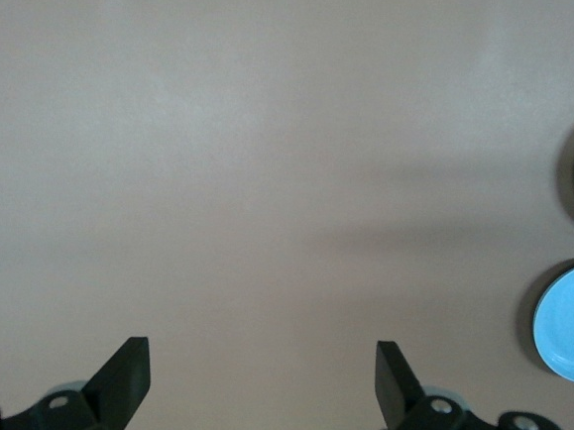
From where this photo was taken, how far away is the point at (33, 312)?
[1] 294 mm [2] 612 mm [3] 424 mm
2
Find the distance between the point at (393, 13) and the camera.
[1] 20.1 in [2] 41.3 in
1
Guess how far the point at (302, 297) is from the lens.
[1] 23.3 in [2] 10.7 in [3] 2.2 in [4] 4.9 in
1
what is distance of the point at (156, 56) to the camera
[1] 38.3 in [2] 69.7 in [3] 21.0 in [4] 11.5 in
3
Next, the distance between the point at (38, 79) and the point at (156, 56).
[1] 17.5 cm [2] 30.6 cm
1
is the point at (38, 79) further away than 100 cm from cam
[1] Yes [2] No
2
